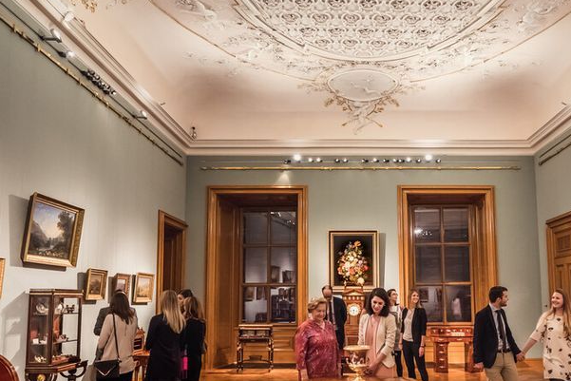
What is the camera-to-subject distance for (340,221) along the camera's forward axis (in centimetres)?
1111

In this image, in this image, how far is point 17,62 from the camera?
19.7 feet

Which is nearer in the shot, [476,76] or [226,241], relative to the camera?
[476,76]

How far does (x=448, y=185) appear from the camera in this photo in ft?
36.1

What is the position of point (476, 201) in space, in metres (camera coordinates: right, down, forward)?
(3.96, 0.23, 11.47)

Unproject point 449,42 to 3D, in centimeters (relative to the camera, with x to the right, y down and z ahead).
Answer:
(240, -216, 819)

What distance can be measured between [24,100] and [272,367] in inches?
272

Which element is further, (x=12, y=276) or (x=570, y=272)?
(x=570, y=272)

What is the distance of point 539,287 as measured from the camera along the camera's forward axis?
10.4 meters

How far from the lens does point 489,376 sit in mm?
5308

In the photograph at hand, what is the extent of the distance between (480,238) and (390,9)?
5864 millimetres

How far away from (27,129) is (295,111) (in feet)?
19.7

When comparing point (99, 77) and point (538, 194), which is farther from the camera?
point (538, 194)

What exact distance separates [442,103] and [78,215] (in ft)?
22.2

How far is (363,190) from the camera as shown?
441 inches

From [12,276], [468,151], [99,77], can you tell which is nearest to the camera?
[12,276]

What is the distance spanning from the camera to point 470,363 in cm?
1045

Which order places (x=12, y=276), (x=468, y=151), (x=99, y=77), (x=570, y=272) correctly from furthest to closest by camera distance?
(x=468, y=151) → (x=570, y=272) → (x=99, y=77) → (x=12, y=276)

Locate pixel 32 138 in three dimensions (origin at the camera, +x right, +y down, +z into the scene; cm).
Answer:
(-247, -51, 624)

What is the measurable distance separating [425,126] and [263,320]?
201 inches

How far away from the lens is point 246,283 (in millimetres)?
12129

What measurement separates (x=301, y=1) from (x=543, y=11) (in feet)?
10.2

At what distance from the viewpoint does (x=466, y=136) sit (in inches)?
433
